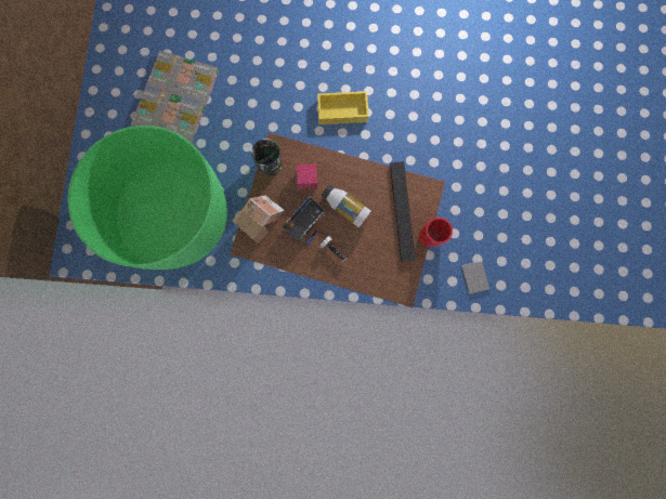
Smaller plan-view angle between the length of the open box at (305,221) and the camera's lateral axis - 49°
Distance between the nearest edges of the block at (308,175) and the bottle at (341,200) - 2.0 cm
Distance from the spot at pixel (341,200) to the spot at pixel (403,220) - 13.7 cm
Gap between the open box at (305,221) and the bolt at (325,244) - 3.8 cm
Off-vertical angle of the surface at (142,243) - 90°
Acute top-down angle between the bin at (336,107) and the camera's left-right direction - 3°
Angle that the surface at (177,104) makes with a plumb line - 90°
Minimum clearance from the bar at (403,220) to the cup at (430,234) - 1.4 cm
